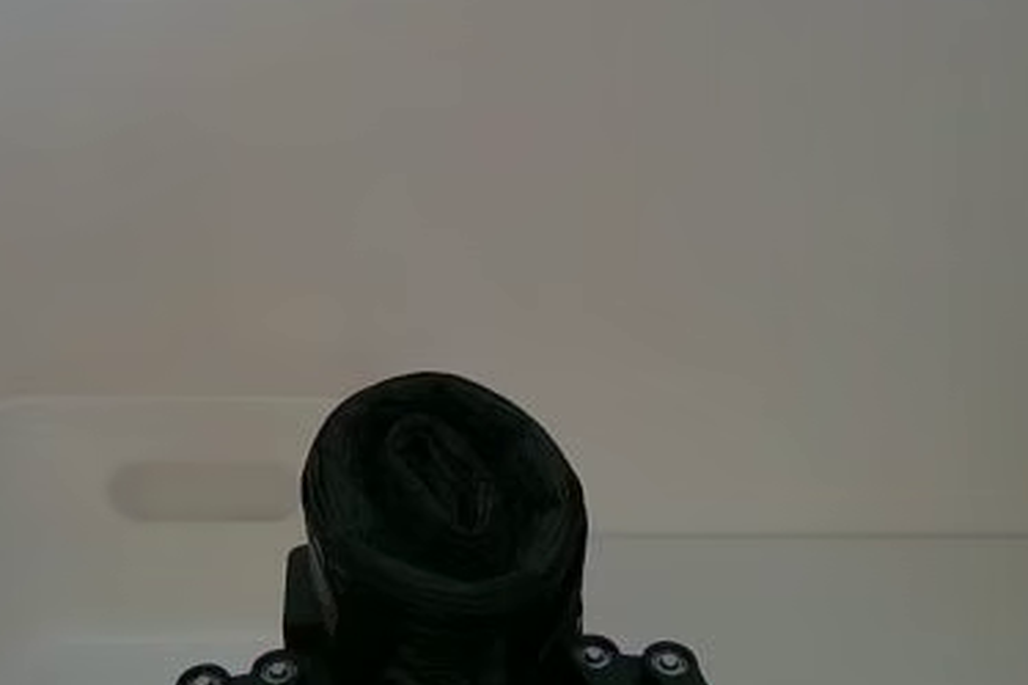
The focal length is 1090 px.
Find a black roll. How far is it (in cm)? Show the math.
Position in the image: (441, 499)
Opposite edges: (325, 606), (580, 564)
Apparent span = √((580 − 325)² + (606 − 564)²) = 258 px
True span ≈ 3.4 cm
Depth = focal length × true span ÷ apparent span = 1090 × 3.4 ÷ 258 = 14.4 cm
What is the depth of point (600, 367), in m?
0.507
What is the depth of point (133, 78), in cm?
44.8
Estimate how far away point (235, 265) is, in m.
0.483
